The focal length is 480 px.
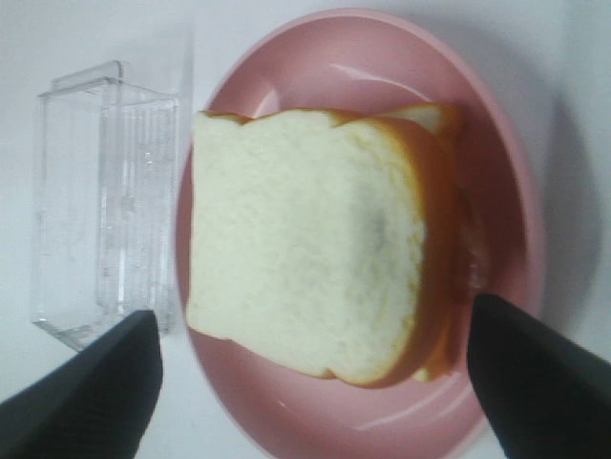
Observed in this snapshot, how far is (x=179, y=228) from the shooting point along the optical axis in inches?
11.04

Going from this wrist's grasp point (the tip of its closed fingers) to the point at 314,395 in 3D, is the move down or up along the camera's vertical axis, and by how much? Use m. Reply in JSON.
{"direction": "down", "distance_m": 0.061}

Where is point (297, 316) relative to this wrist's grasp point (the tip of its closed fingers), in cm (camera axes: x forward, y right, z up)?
(6.5, -0.4, -0.9)

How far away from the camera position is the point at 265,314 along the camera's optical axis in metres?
0.197

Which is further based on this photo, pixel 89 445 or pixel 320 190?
pixel 320 190

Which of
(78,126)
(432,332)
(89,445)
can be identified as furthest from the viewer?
(78,126)

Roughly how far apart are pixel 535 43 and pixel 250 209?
0.126 meters

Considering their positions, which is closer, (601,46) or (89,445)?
(89,445)

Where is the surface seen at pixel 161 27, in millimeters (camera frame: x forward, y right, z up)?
(344, -103, 132)

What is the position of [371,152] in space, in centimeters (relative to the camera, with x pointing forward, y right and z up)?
(15.8, 2.2, 2.0)

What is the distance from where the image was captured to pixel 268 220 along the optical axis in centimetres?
19.2

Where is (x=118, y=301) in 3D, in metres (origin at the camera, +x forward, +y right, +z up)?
(0.396, -0.154, -0.074)

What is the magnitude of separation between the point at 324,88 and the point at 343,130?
2.90 inches

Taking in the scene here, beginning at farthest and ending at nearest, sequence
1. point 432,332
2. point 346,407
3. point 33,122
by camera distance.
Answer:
point 33,122, point 346,407, point 432,332

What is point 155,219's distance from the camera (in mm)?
350

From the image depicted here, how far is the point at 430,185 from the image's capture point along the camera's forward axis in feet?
0.504

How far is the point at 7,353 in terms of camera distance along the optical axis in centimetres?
58.9

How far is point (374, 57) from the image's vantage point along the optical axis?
20.6cm

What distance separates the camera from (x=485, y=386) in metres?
0.110

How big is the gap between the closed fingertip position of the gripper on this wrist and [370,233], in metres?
0.051

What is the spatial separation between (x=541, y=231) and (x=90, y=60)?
397 mm

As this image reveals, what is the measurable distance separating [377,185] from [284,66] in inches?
4.29

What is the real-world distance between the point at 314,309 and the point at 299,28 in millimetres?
125

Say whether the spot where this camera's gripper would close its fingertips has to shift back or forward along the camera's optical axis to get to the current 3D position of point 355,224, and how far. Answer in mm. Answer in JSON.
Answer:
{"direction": "forward", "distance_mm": 44}

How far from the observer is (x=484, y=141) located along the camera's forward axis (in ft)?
0.569

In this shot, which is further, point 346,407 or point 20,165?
point 20,165

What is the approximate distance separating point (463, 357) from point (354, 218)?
74mm
